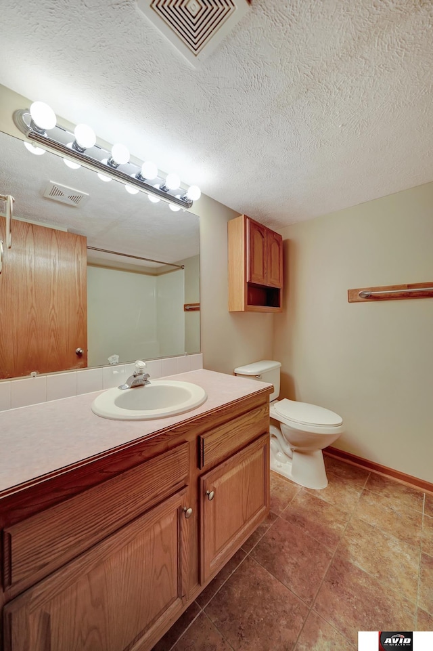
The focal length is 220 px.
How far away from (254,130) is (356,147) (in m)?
0.56

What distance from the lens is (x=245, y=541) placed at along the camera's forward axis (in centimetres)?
121

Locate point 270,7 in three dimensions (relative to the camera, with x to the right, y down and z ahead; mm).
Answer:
(159, -939, 664)

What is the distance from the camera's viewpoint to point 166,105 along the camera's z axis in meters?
0.96

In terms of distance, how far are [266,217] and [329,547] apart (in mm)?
2291

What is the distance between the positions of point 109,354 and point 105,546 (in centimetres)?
76

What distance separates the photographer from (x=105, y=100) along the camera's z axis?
937 millimetres

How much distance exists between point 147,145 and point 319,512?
2337 millimetres

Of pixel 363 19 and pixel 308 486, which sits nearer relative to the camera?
pixel 363 19

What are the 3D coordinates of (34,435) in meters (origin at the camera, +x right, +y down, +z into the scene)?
(-0.56, 0.34, 0.69)

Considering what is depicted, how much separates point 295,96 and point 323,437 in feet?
5.95

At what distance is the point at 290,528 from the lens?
4.19 feet

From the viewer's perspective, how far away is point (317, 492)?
155cm

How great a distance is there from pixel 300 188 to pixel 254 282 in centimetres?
72

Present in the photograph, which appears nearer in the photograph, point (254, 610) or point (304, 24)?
point (304, 24)

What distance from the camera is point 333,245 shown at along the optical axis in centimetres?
193

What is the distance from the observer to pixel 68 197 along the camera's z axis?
1057mm

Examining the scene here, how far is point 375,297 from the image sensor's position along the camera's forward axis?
171 cm

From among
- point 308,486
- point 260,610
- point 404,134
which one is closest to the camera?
point 260,610

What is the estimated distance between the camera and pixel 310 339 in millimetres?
2088

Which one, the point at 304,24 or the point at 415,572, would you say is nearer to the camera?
the point at 304,24

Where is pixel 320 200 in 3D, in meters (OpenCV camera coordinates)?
(0.81, -0.97, 1.74)

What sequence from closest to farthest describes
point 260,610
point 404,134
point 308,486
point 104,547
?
point 104,547, point 260,610, point 404,134, point 308,486
